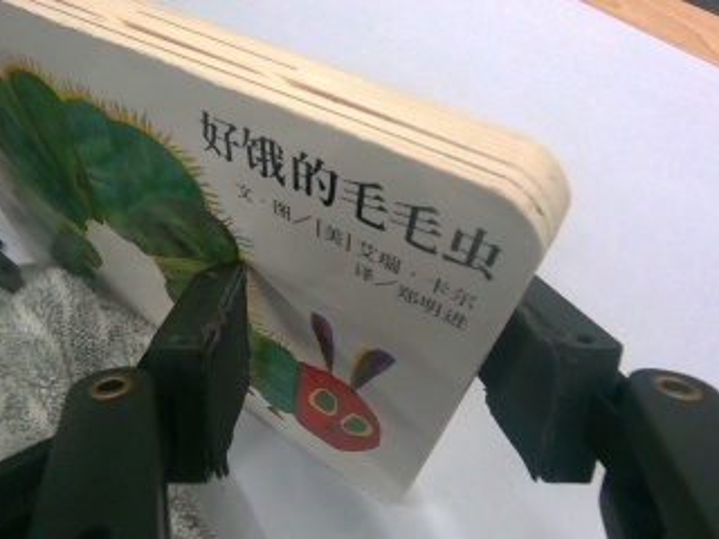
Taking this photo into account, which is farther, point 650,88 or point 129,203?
point 650,88

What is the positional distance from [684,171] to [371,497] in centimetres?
20.9

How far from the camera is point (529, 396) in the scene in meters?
0.080

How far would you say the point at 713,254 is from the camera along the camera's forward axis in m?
0.215

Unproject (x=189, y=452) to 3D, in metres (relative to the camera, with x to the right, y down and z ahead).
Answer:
(-0.026, 0.028, 0.071)

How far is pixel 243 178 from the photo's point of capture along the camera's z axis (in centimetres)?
7.6

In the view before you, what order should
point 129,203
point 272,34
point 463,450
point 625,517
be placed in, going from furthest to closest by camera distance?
point 272,34
point 463,450
point 129,203
point 625,517

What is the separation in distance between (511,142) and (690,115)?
264mm

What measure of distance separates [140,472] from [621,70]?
1.062 feet

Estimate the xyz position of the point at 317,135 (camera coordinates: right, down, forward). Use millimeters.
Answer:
(-6, -17, 63)

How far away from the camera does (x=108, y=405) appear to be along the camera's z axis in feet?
0.202

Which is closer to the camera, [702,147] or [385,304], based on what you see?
[385,304]

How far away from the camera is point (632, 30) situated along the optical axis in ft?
1.035

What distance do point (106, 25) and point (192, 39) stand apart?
1.5cm

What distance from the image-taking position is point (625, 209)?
0.228 m

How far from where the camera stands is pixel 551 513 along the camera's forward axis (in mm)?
155

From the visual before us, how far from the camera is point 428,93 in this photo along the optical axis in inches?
10.92

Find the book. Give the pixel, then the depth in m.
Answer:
(290, 223), 0.077 m
